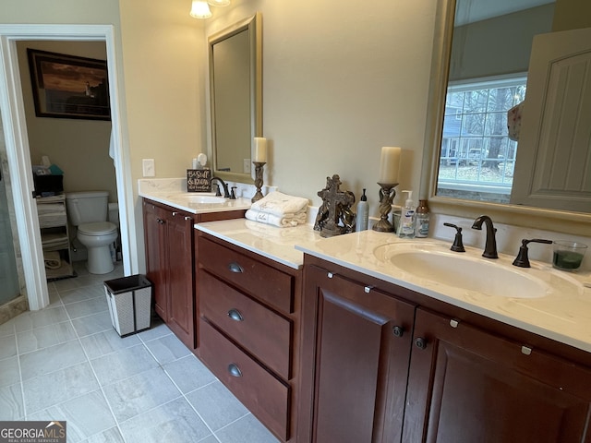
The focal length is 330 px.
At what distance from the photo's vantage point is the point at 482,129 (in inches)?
47.2

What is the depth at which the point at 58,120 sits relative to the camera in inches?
135

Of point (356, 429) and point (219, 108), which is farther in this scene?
point (219, 108)

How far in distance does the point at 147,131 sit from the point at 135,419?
1854mm

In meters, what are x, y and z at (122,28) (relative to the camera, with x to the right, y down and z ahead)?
(-1.16, -1.30, 2.25)

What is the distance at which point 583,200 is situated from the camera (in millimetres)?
1006

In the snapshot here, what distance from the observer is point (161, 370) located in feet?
6.38

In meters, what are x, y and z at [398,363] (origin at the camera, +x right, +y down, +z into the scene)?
(0.28, 0.38, 0.90)

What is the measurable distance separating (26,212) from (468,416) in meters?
2.95

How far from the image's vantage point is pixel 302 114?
1.84 meters

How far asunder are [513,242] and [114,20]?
2.66 meters

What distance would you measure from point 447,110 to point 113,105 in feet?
7.30

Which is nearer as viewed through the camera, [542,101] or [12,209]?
[542,101]

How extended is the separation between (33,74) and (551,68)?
4082 mm

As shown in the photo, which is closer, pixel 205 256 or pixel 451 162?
pixel 451 162

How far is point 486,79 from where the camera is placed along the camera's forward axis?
1175 millimetres

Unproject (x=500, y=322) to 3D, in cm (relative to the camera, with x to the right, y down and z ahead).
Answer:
(43, 21, 71)

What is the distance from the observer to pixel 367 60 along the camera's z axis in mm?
1496

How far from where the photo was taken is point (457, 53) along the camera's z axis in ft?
4.01

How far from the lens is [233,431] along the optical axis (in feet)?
5.02

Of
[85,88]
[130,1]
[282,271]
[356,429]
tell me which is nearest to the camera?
[356,429]

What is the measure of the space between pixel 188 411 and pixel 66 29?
2527 millimetres

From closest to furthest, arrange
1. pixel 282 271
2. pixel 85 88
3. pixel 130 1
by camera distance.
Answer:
pixel 282 271 < pixel 130 1 < pixel 85 88
